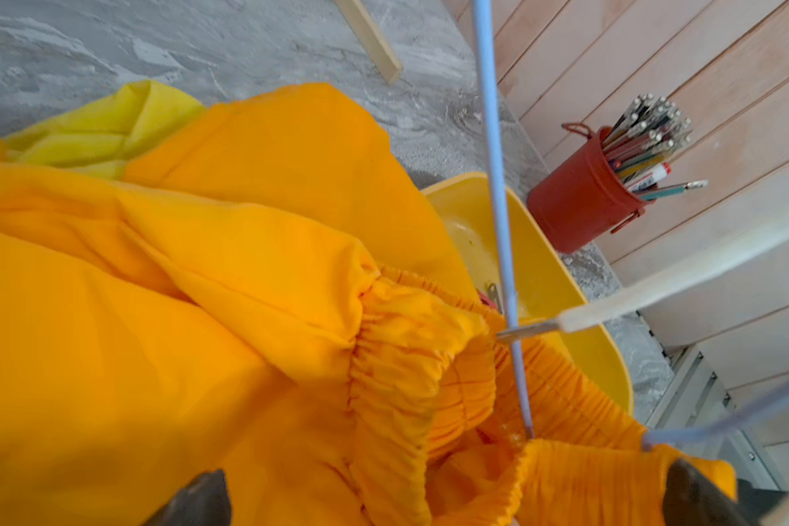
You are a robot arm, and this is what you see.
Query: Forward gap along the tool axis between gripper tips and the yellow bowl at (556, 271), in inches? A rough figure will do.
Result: I'd say 12 in.
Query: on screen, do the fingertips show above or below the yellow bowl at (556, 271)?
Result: In the photo, the fingertips are below the yellow bowl at (556, 271).
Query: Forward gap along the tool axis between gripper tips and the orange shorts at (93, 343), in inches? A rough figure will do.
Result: I'd say 1 in.
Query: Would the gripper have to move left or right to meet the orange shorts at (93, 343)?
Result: Left, that's it.
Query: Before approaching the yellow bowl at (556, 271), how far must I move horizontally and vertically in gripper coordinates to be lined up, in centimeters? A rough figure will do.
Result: It's 11 cm to the right and 13 cm down.
